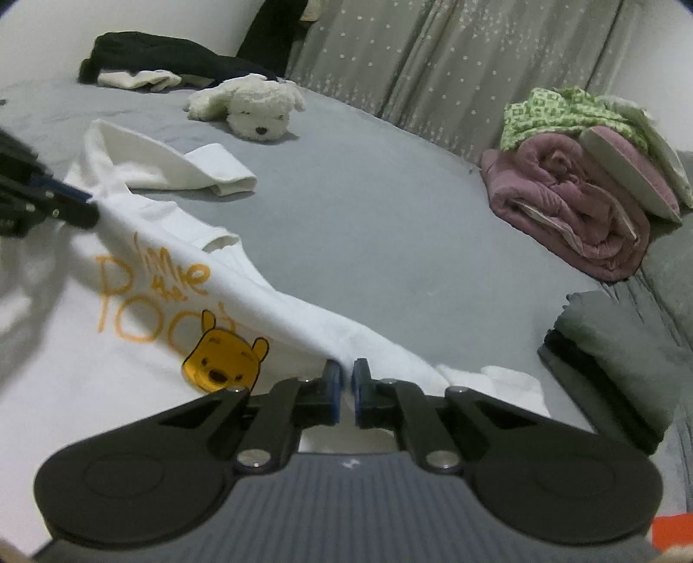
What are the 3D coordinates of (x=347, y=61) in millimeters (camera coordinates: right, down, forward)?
(-19, -1707, 1996)

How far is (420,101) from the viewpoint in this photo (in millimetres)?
1978

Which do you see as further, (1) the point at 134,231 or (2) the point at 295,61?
(2) the point at 295,61

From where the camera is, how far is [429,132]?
2.105 metres

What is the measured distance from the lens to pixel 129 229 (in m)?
0.163

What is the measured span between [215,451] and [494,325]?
0.347 metres

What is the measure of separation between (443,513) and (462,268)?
0.414 m

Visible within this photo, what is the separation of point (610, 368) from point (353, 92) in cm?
244.4

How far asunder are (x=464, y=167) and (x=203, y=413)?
4.140 feet

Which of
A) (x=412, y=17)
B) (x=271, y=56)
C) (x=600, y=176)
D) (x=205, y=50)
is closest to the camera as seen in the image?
(x=600, y=176)

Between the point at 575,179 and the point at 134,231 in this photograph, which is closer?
the point at 134,231

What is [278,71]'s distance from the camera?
7.051 feet

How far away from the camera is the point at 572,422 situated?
0.262 metres

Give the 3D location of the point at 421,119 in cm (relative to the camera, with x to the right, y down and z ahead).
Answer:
(51.9, -121.3, 205.9)

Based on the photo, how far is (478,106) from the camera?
6.174ft

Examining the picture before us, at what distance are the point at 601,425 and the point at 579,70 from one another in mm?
2434

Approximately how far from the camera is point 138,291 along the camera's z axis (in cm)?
16.9

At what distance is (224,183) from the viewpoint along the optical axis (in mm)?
328

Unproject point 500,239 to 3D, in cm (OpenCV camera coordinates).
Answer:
(30.9, -9.8, 60.6)

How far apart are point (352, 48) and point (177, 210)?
2.392 metres

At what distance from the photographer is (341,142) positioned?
70.6 cm

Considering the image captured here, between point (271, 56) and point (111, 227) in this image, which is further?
point (271, 56)

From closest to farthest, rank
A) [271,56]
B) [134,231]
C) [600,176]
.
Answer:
[134,231]
[600,176]
[271,56]
